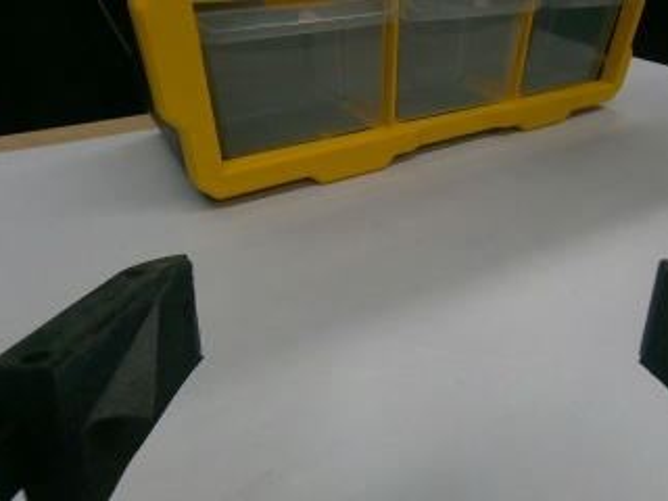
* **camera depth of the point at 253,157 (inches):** 11
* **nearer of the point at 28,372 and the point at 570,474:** point at 28,372
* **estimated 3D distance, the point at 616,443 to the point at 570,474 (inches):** 1
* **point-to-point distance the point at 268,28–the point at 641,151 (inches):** 12
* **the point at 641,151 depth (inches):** 13
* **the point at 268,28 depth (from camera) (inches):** 9
